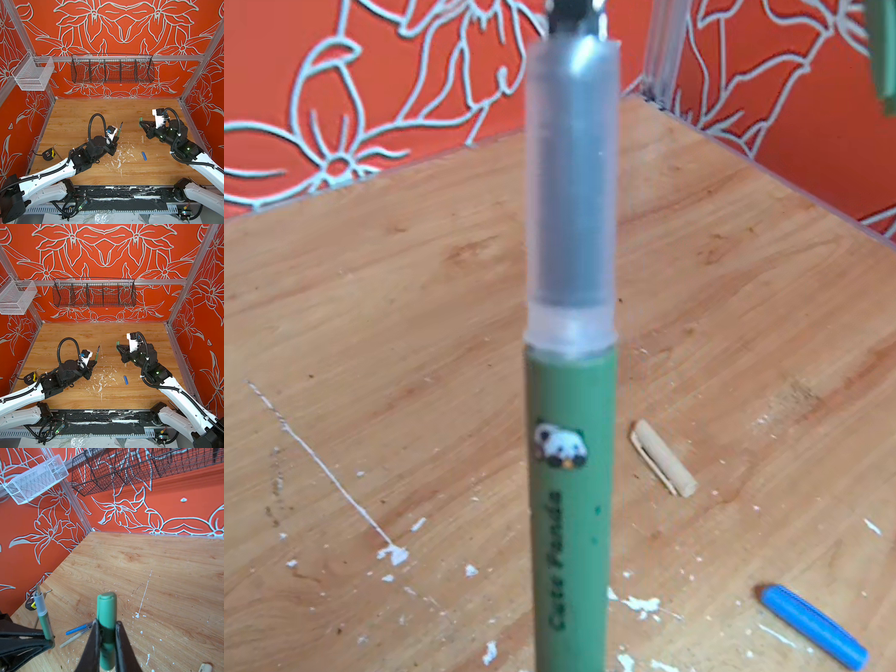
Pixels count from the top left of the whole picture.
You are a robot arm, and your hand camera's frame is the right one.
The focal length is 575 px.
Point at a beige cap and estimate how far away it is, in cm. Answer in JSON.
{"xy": [664, 459], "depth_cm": 37.8}
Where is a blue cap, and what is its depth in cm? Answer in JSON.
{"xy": [813, 626], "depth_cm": 31.5}
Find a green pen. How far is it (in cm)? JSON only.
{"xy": [570, 512], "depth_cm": 7.6}
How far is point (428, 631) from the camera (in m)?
0.308
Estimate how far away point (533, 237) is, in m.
0.068
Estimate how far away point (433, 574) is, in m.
0.328
